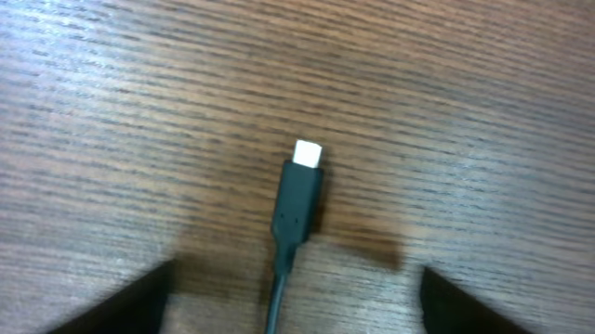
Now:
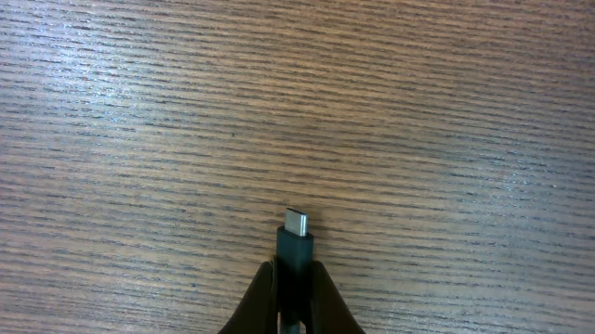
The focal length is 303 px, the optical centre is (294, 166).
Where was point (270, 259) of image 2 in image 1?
[276, 193]
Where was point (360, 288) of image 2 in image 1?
[366, 229]
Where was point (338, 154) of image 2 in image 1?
[359, 87]
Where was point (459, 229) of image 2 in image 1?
[467, 175]
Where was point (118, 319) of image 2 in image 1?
[107, 252]
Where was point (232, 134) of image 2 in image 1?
[249, 55]
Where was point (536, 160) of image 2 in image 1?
[548, 111]
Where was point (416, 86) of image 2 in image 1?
[444, 22]
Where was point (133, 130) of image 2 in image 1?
[136, 39]
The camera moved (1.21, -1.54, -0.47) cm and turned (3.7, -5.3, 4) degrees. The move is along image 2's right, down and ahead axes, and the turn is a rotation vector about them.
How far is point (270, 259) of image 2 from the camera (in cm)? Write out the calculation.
Same point in image 1: (276, 193)
Lens distortion: small
Corrected for the turn = (276, 193) rotated by (-3.7, 5.3, -4) degrees = (307, 213)
Parallax in y = 213 − 259 = -46 px
Pixels from centre = 213 − 166 = 47 px
Depth = (focal length × move down − pixels from centre × move ahead) / parallax = (303 × (-1.54) − 47 × (-0.47)) / (-46) = (-466.62 − (-22.09)) / (-46) = -444.53 / (-46) = 9.7 cm
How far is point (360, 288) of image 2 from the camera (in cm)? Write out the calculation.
Same point in image 1: (366, 229)
Lens distortion: small
Corrected for the turn = (366, 229) rotated by (-3.7, 5.3, -4) degrees = (403, 245)
Parallax in x = 403 − 360 = 43 px
Pixels from centre = 403 − 294 = 109 px
Depth = (focal length × move right − pixels from centre × move ahead) / parallax = (303 × 1.21 − 109 × (-0.47)) / 43 = (366.63 − (-51.23)) / 43 = 417.86 / 43 = 9.7 cm
